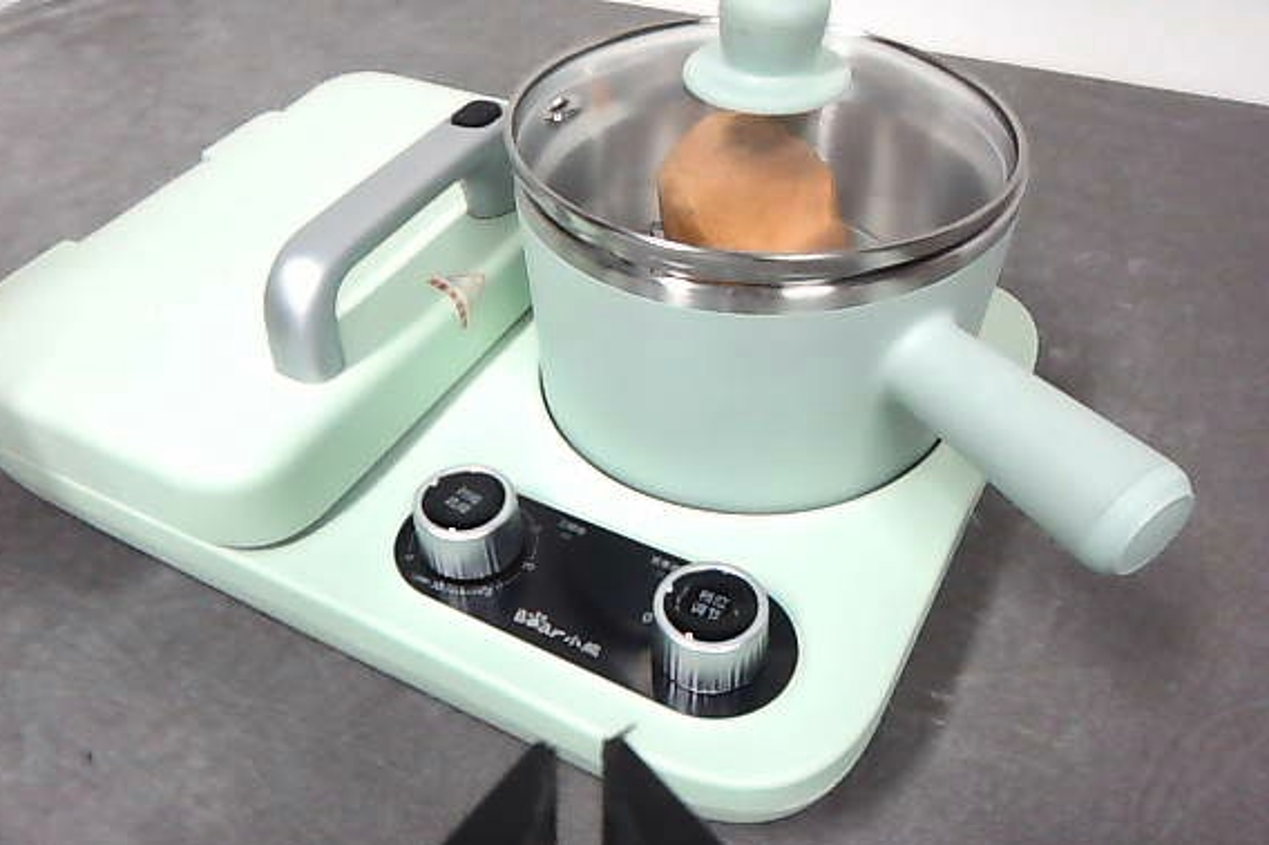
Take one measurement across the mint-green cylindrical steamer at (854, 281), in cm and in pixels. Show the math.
Actual size ~ 15.6 cm
Edges: (819, 506), (892, 44)
Size in pixels = sqrt((892 - 819)**2 + (506 - 44)**2) = 468 px
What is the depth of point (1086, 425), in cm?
25.3
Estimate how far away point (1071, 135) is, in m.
0.577
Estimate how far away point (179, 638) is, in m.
0.374
